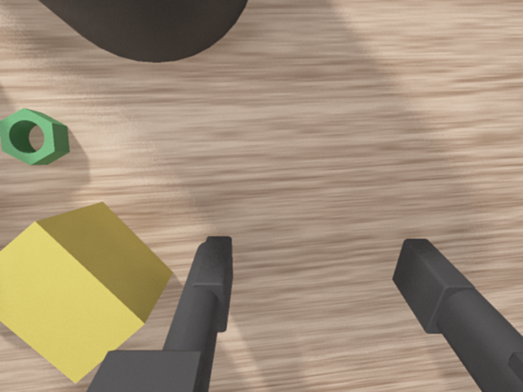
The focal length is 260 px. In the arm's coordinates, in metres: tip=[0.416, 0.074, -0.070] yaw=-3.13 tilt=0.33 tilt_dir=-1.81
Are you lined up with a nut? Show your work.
Nut: pixel (20, 137)
Going straight down, the gripper lands at: (308, 250)
Offset right in the image ~ -0.123 m
Offset up in the image ~ 0.051 m
Image right, in the arm's axes = (cos(yaw), sin(yaw)) = (cos(-3.13), sin(-3.13)) = (-1.000, -0.012)
Image up, in the arm's axes = (-sin(yaw), cos(yaw)) = (0.012, -1.000)
Move = offset right * image right + offset up * image up = -0.123 * (-1.000, -0.012) + 0.051 * (0.012, -1.000) = (0.124, -0.050) m
Target = tip + move = (0.416, 0.074) + (0.124, -0.050) = (0.540, 0.024) m
Length of the move = sqrt(0.124**2 + (-0.050)**2) = 0.134 m
Lined up (within 0.02 m)? 0.134 >= 0.02, so no
